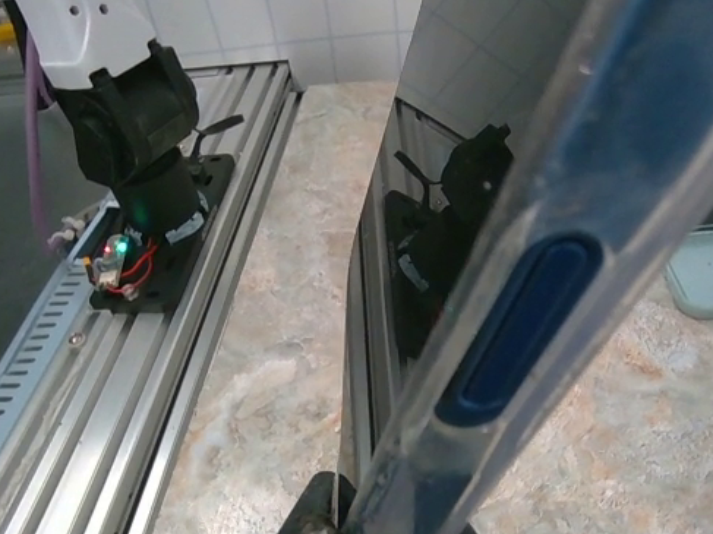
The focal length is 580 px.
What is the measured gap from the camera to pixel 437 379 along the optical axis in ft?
0.164

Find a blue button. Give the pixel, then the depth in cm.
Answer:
(520, 329), 4.5 cm

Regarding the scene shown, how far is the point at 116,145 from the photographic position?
1.310ft

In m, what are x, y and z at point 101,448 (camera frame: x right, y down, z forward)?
(-0.156, 0.111, 0.346)

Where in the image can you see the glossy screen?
(432,234)

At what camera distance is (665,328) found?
0.360 metres

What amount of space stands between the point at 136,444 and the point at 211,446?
0.048 m

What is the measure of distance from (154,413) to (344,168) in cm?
28.0

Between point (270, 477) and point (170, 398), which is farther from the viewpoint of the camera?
point (170, 398)

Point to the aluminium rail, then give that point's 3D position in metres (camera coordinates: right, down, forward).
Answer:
[110, 381], at (-0.167, 0.078, 0.387)

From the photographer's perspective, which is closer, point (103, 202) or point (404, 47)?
point (103, 202)

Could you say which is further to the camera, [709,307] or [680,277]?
[680,277]

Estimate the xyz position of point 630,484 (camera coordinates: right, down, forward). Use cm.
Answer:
(14.3, 11.4, 29.0)

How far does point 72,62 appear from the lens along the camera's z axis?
1.188 ft

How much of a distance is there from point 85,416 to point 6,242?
0.783 ft

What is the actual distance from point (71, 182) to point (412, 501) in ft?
2.028

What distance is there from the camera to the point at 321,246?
0.460 m

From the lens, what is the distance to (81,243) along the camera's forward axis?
1.659ft

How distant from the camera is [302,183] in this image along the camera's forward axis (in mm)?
529

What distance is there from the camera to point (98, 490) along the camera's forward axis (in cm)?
32.9
